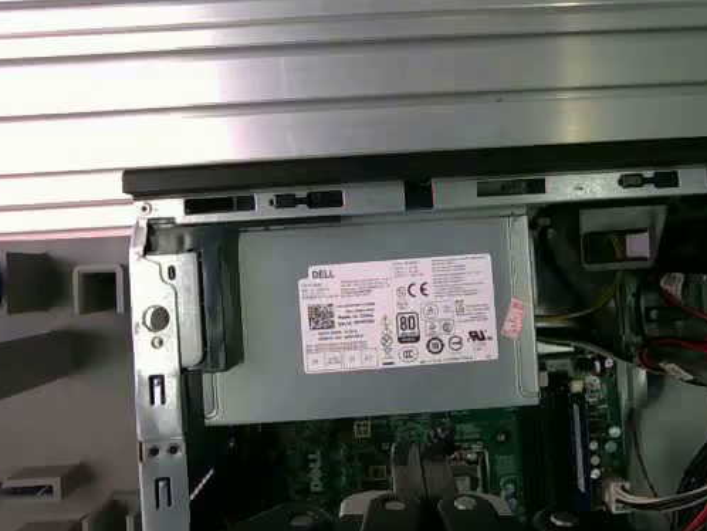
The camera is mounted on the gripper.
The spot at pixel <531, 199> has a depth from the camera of 21.2 cm.
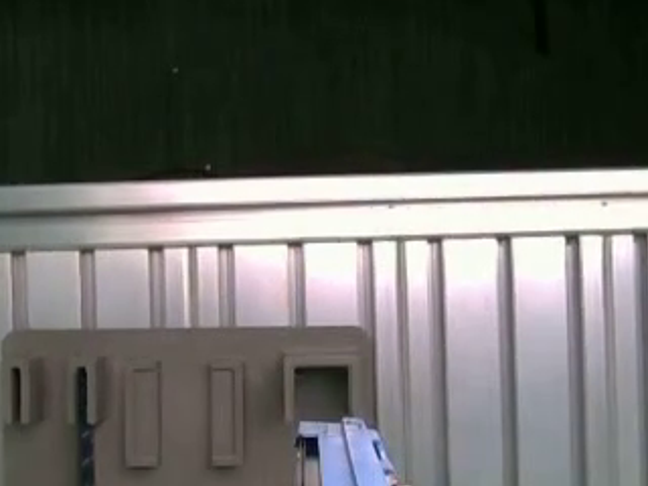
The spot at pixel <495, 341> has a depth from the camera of 45.8 cm.
